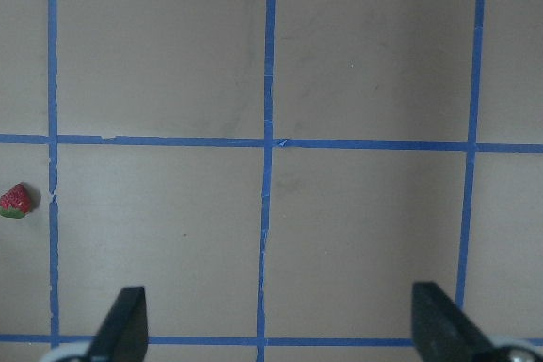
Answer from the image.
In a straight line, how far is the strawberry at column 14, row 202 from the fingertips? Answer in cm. About 40.5 cm.
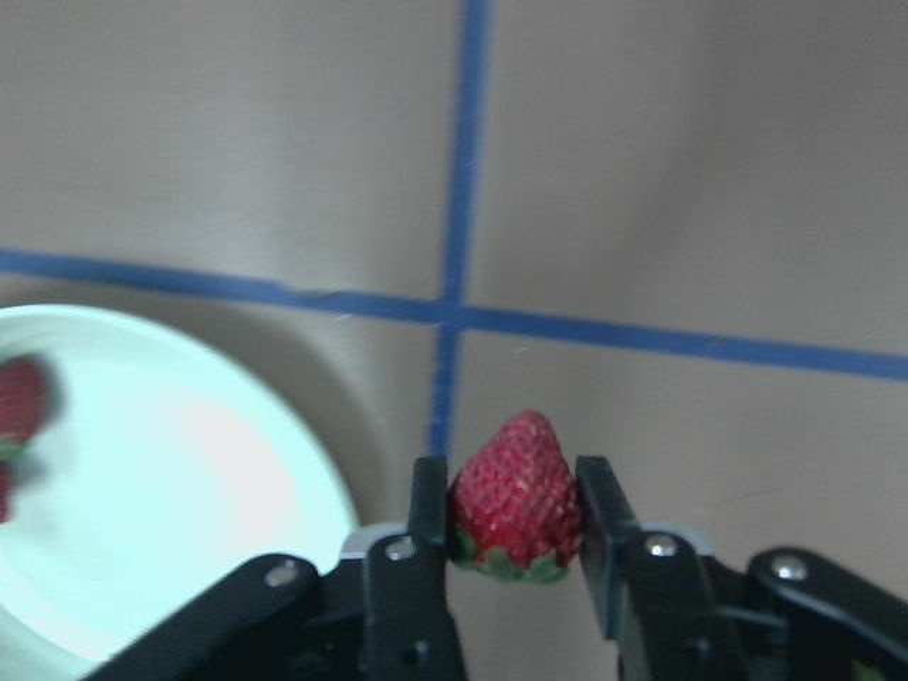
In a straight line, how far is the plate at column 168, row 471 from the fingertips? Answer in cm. About 16.2 cm.
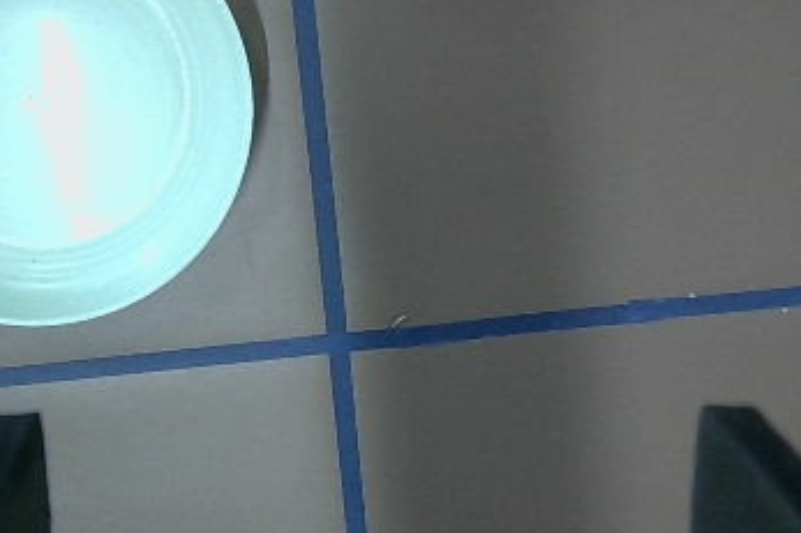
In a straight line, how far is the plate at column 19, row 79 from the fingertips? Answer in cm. About 34.8 cm.
